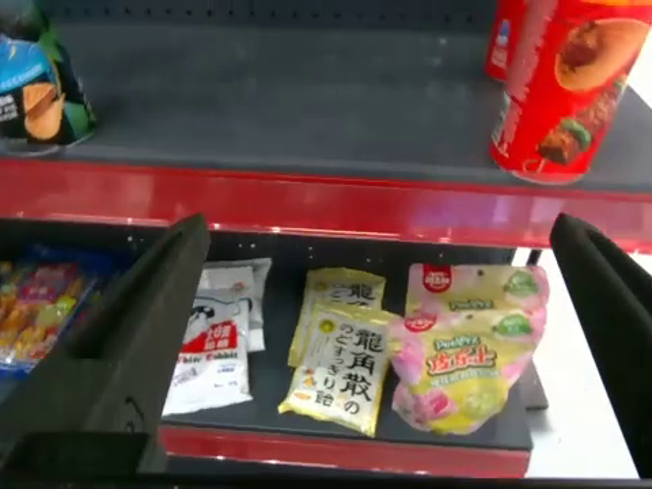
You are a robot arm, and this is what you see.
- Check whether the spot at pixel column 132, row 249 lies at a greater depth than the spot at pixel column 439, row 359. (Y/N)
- Y
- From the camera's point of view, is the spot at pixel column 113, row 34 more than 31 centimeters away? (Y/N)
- Y
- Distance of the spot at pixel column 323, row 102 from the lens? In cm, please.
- 36 centimeters
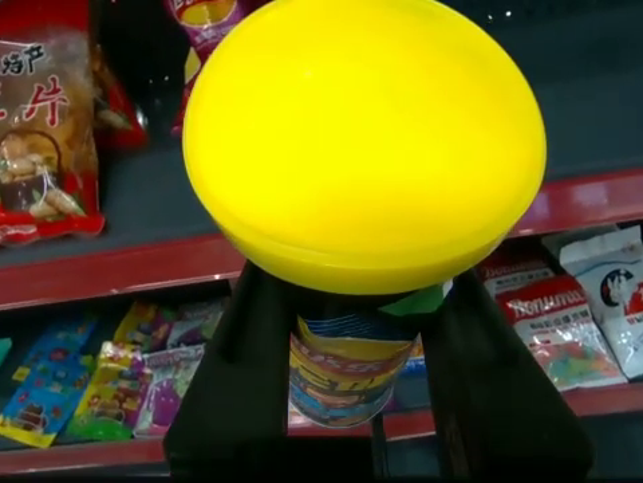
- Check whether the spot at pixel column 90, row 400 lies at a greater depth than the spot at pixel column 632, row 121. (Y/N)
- Y
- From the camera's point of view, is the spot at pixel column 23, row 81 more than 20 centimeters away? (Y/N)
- Y
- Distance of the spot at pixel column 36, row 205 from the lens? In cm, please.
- 38 centimeters
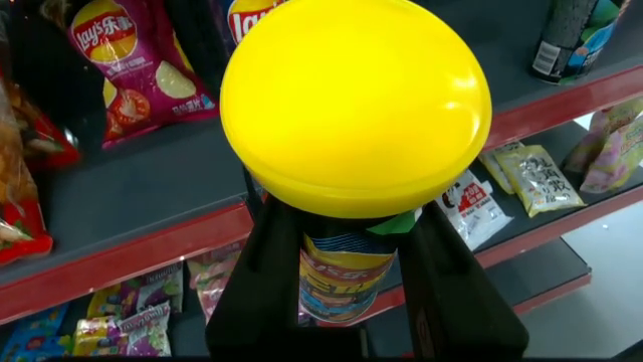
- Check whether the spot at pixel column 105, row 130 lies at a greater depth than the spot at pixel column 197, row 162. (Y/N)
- Y
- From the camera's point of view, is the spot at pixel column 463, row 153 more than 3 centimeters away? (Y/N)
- Y
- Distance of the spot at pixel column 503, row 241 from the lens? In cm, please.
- 73 centimeters
